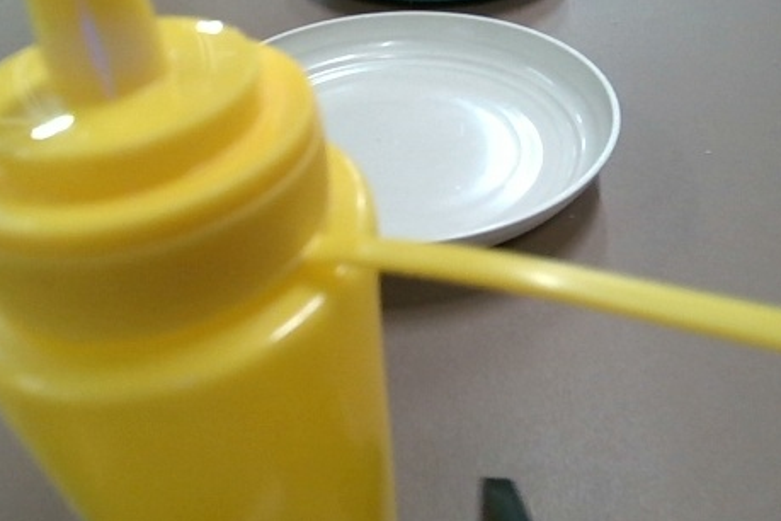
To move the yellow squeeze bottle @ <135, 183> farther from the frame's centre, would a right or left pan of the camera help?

right

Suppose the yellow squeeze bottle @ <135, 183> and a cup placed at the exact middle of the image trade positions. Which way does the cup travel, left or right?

left

